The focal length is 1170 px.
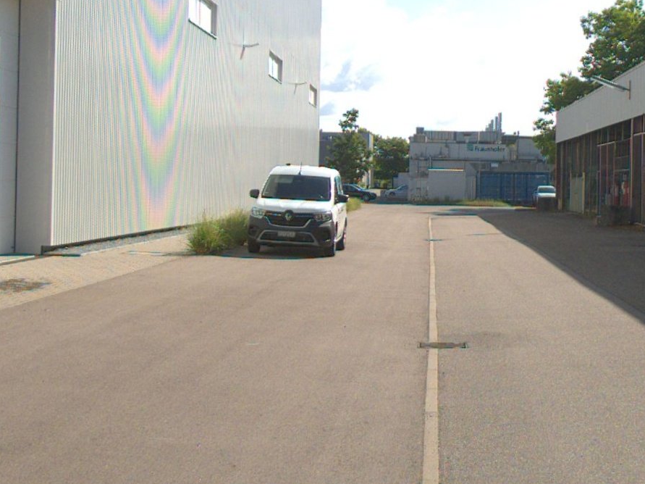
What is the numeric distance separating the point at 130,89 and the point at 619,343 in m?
17.5

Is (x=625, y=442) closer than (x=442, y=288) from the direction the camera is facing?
Yes

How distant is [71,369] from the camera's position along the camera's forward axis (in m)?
9.64

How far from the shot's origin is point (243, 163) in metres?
42.5

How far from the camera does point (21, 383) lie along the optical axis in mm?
8946

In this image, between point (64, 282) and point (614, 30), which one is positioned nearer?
point (64, 282)

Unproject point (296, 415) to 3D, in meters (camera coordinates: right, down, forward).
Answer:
(-0.17, 1.11, 8.02)

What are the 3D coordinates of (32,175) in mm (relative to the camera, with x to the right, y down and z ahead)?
(-5144, -1140, 21591)

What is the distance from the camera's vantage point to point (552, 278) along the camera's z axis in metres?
19.1

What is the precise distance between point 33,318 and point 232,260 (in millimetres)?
9833

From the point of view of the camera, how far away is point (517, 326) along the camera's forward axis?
1313 centimetres

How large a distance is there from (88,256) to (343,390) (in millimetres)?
13607

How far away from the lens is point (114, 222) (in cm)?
2562

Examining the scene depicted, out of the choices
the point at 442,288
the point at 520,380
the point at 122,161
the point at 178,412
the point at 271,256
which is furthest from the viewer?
the point at 122,161

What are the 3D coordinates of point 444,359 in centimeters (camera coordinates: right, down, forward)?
(112, 104, 1081)

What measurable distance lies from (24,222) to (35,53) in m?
2.89

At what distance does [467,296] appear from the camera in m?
16.8

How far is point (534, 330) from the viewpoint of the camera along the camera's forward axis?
12.7m

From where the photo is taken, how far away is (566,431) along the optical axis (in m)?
7.40

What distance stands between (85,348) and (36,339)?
0.65 metres

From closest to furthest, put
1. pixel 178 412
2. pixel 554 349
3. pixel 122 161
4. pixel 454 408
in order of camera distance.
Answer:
1. pixel 178 412
2. pixel 454 408
3. pixel 554 349
4. pixel 122 161

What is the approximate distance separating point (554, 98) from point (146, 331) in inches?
2700

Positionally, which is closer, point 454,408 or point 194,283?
point 454,408
